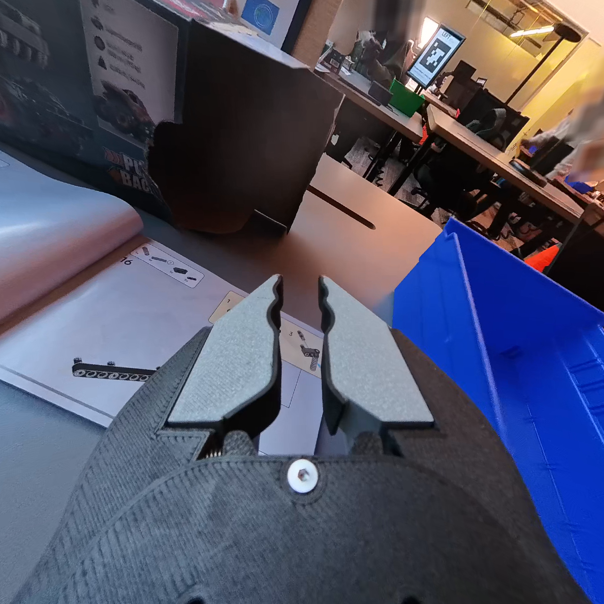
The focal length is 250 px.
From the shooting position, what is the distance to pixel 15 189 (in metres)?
0.19

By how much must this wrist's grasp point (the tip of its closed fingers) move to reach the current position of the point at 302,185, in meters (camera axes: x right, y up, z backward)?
(0.001, 0.103, -0.102)

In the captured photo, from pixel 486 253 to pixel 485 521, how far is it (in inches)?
11.32

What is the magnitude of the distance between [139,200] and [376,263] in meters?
0.27

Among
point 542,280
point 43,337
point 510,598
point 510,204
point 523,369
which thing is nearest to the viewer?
point 510,598

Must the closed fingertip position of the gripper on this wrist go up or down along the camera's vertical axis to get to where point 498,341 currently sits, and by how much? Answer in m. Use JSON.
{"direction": "down", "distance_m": 0.065}

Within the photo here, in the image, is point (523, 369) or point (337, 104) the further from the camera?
point (523, 369)

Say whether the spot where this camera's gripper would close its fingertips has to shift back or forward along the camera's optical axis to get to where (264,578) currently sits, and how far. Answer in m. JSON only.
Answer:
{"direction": "back", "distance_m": 0.115}

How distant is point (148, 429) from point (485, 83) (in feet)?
20.30

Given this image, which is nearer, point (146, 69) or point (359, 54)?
point (146, 69)

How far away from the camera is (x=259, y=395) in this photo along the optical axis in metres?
0.07

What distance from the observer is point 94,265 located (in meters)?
0.18

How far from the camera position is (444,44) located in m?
1.71

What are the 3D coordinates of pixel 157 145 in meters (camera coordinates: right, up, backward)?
(-0.105, 0.114, -0.185)

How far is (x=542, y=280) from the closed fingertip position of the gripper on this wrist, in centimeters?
28.0

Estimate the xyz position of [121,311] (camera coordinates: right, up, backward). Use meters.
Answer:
(-0.122, -0.006, -0.171)

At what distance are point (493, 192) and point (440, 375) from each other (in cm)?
206.7

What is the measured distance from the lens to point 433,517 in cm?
4.5

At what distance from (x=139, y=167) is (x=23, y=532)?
224mm

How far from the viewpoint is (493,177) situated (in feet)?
5.71

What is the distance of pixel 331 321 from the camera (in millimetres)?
99

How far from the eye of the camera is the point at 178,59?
14.8 cm

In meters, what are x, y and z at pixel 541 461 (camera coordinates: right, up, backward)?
(0.235, -0.156, -0.248)

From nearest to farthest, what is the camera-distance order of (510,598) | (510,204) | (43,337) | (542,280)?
(510,598) < (43,337) < (542,280) < (510,204)

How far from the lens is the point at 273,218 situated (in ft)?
0.96

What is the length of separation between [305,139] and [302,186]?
0.05m

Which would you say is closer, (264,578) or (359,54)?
(264,578)
